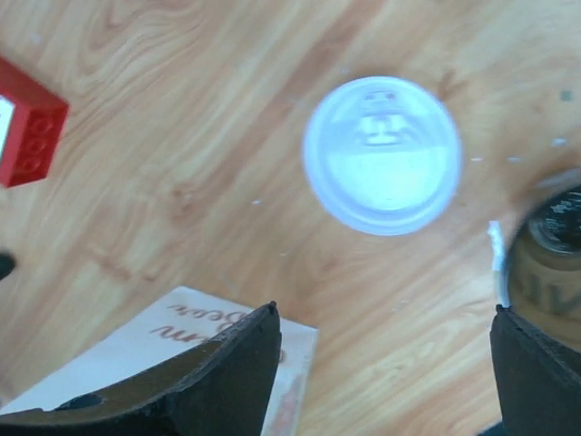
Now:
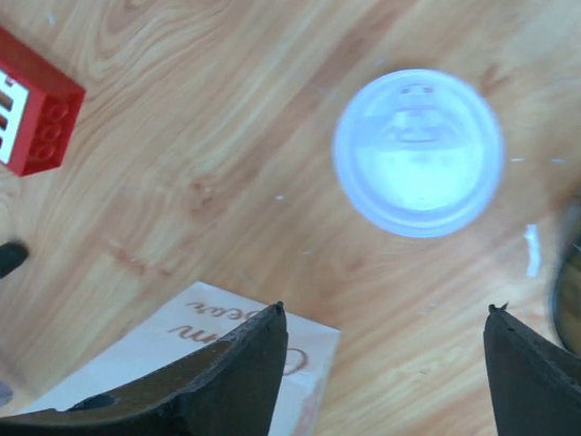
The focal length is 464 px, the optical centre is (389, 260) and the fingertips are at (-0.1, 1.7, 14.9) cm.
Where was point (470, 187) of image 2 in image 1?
[434, 186]
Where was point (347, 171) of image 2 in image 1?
[318, 175]
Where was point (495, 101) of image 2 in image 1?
[453, 105]
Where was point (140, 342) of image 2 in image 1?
[122, 343]
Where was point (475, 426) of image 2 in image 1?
[451, 420]
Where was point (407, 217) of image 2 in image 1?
[376, 217]
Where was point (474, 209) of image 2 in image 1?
[439, 208]
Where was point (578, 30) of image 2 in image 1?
[526, 37]
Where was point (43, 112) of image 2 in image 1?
[28, 126]
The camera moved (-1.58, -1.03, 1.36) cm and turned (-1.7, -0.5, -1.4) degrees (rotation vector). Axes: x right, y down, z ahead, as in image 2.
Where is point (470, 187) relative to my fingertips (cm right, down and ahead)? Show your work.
Same point in image 1: (434, 186)
Lens distortion: small
Corrected for the turn = (434, 186) rotated by (1.7, 0.5, 1.4) degrees = (440, 173)
Disparity in x = 440 - 470 = -30 px
Pixels from centre = 440 - 389 = 51 px
Depth = (focal length · move right - pixels from centre · move ahead) / disparity = (464 · (-1.58) - 51 · 1.36) / (-30) = (-733.12 - 69.36) / (-30) = -802.48 / (-30) = 26.7 cm
Right of the camera = (x - centre x) · depth / focal length = (470 - 389) · 26.7 / 464 = 4.7 cm
Down from the camera = (y - centre y) · depth / focal length = (187 - 260) · 26.7 / 464 = -4.2 cm
Offset = (right, down, depth) - fingertips = (4.7, -4.2, 26.7) - (-0.1, 1.7, 14.9) = (4.8, -5.9, 11.8) cm
Is that point where the fingertips would close? no
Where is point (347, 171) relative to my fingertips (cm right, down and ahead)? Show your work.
Same point in image 1: (318, 175)
Lens distortion: small
Corrected for the turn = (318, 175) rotated by (1.7, 0.5, 1.4) degrees = (324, 159)
Disparity in x = 324 - 347 = -23 px
Pixels from centre = 324 - 389 = -65 px
Depth = (focal length · move right - pixels from centre · move ahead) / disparity = (464 · (-1.58) - (-65) · 1.36) / (-23) = (-733.12 - (-88.4)) / (-23) = -644.72 / (-23) = 28.0 cm
Right of the camera = (x - centre x) · depth / focal length = (347 - 389) · 28.0 / 464 = -2.5 cm
Down from the camera = (y - centre y) · depth / focal length = (171 - 260) · 28.0 / 464 = -5.4 cm
Offset = (right, down, depth) - fingertips = (-2.5, -5.4, 28.0) - (-0.1, 1.7, 14.9) = (-2.4, -7.1, 13.1) cm
Is that point where the fingertips would close? no
